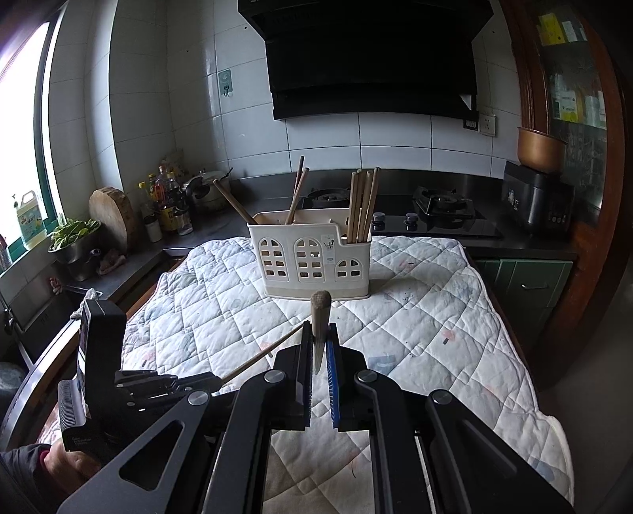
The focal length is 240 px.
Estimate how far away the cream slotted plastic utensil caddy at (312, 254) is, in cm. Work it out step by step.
Real span ≈ 18.6 cm
Opposite edges: (256, 256), (369, 253)
Span in the image = √((369 - 256)² + (256 - 253)²) = 113 px
Depth = focal length · real span / span in the image = 240 · 18.6 / 113 = 39.5 cm
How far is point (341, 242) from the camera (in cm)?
36.4
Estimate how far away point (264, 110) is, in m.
0.947
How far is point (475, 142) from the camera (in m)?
0.842
